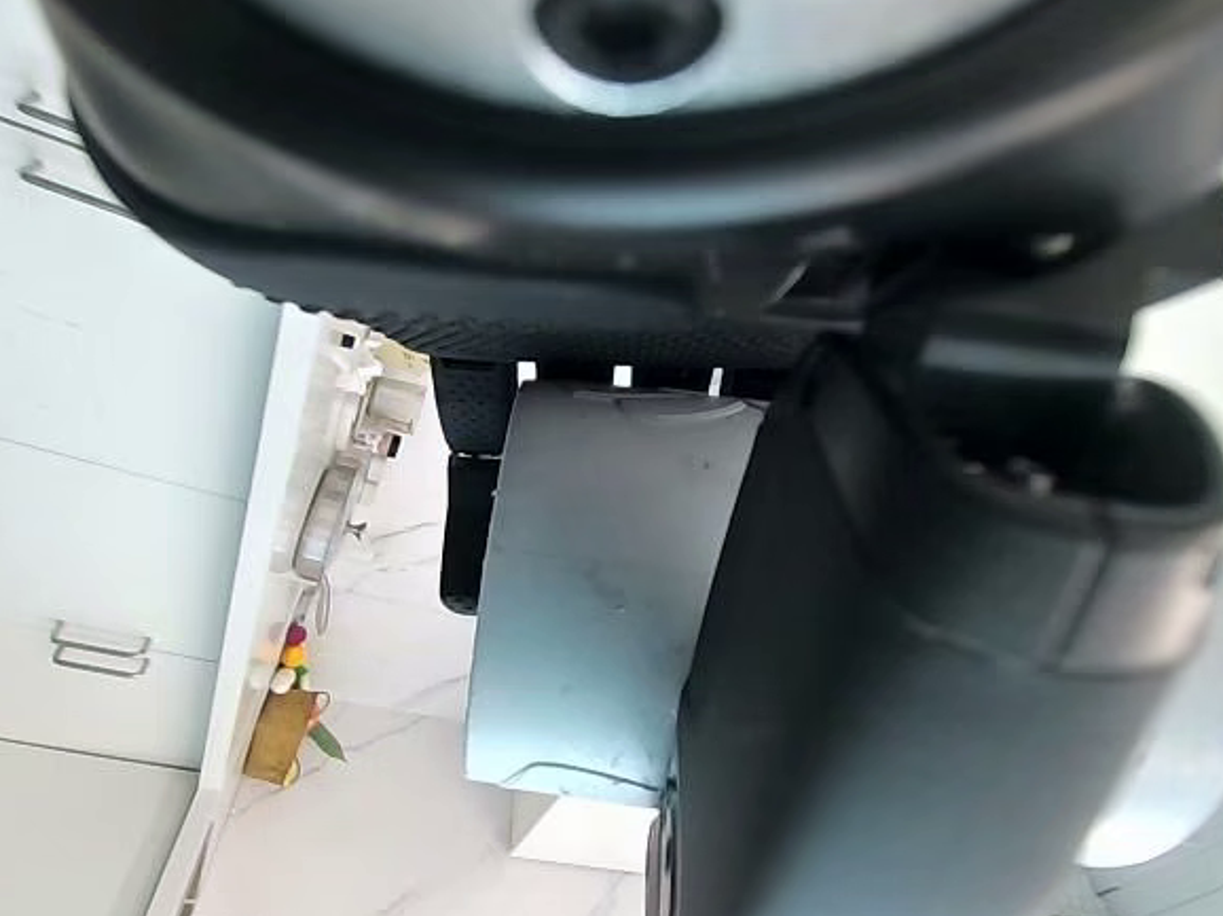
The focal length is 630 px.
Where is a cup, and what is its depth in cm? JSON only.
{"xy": [599, 582], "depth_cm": 9.9}
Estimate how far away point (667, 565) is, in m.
0.10
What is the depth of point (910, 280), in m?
0.05
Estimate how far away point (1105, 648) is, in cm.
4.1
